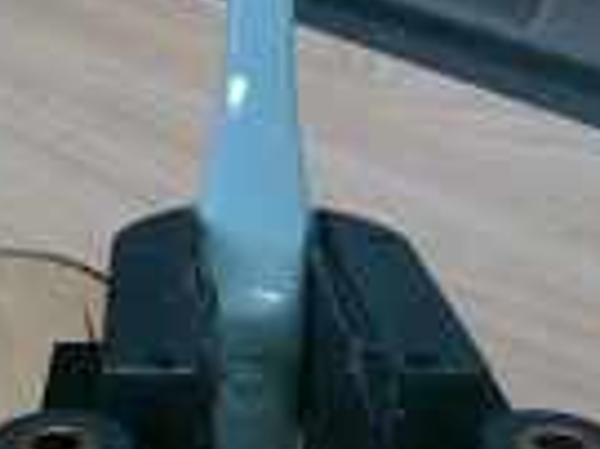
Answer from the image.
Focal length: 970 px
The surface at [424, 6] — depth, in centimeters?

approx. 157.0 cm

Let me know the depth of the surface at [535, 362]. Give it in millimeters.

approx. 321 mm

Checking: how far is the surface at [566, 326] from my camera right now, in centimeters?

approx. 33.2 cm

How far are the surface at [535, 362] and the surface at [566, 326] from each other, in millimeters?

approx. 20 mm

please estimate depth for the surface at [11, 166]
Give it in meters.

approx. 0.385 m

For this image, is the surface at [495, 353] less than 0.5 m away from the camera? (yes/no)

yes

